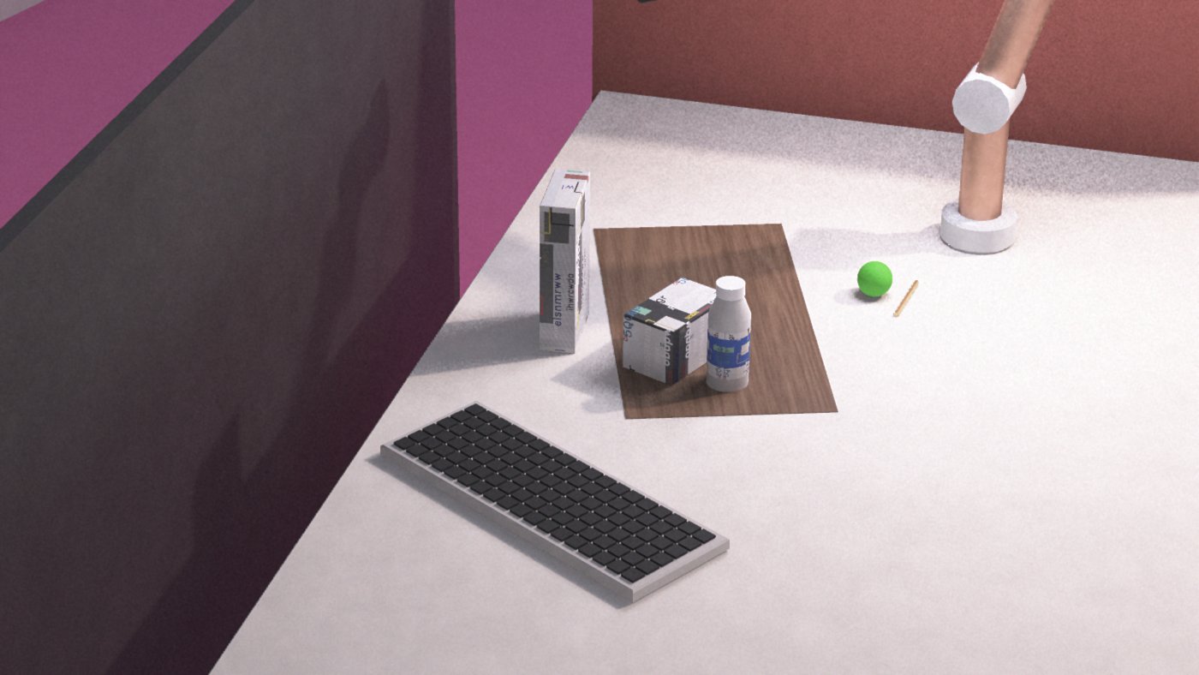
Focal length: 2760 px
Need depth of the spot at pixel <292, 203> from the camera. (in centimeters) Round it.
roughly 308 centimetres

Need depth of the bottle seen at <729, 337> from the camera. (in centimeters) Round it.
roughly 285 centimetres

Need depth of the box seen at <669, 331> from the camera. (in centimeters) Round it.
roughly 287 centimetres

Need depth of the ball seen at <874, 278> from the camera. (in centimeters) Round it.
roughly 305 centimetres

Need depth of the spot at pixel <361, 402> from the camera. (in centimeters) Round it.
roughly 343 centimetres

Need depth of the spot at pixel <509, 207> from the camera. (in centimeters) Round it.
roughly 482 centimetres

